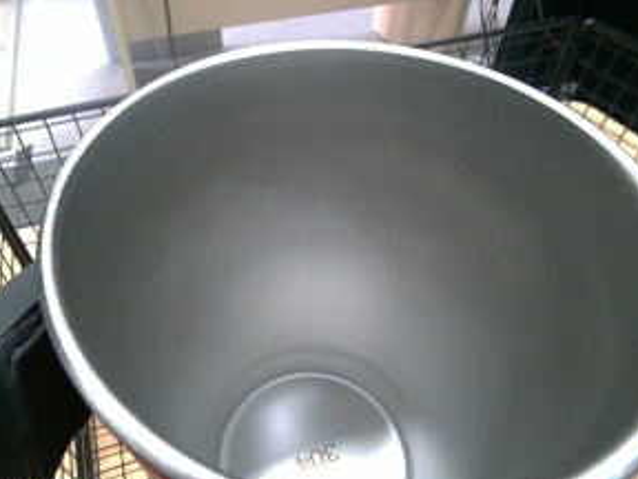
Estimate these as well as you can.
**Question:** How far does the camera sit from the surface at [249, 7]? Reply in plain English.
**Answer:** 1.54 meters from the camera.

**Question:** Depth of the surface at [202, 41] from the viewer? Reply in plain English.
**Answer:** Depth: 2.00 meters.

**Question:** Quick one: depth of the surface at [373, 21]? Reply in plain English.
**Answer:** Depth: 2.39 meters.

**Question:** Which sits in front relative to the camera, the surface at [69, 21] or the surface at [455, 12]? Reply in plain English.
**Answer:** The closer one is the surface at [455, 12].

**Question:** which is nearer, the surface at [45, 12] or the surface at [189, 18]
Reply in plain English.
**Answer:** The surface at [189, 18].

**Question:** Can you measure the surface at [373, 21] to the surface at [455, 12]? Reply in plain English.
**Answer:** roughly 0.69 meters

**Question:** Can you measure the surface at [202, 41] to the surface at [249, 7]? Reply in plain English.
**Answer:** Looks like 0.54 meters.

